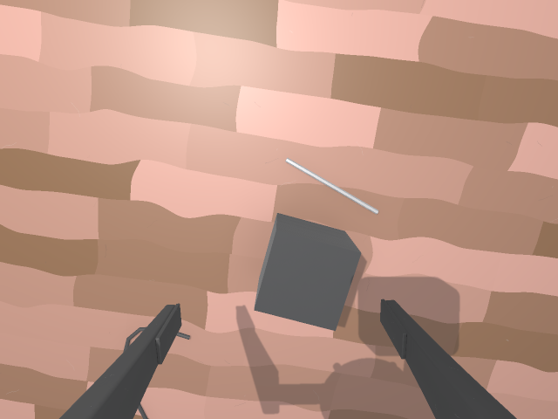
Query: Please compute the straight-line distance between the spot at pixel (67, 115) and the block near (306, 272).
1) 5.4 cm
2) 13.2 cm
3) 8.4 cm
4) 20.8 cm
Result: 4
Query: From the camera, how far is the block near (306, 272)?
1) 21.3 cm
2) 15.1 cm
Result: 1
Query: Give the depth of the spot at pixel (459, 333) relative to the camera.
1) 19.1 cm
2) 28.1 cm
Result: 2
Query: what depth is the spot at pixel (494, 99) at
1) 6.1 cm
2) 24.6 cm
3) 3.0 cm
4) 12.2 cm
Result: 2
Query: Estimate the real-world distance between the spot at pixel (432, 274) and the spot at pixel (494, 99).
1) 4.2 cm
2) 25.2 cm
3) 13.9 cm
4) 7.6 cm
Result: 3
